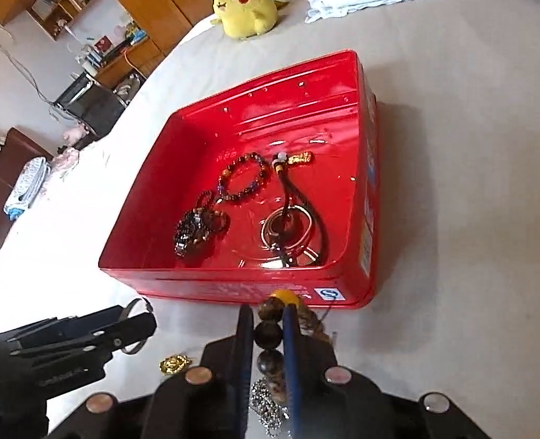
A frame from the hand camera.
### Find the real distance, not the image one, between the spot at <84, 319> and the spot at <46, 93>. Measure in cm. Answer in a sentence.
My estimate is 315.0 cm.

### How far off is the spot at <101, 151> from whoever took this picture (cm)? Tell me briefly.
About 67.2 cm.

### Which is closer to the camera if you compare the spot at <35, 274> and the spot at <89, 26>? Answer in a sentence.
The closer one is the spot at <35, 274>.

### Check if the spot at <307, 23> is closer to camera than the spot at <46, 93>.
Yes.

### Let me know the depth of the spot at <84, 319>. Measure in cm. Answer in a sentence.
That's 22.1 cm.

### depth from camera for the spot at <176, 15>
Measure in cm. Tell me briefly.
Roughly 189.2 cm from the viewpoint.

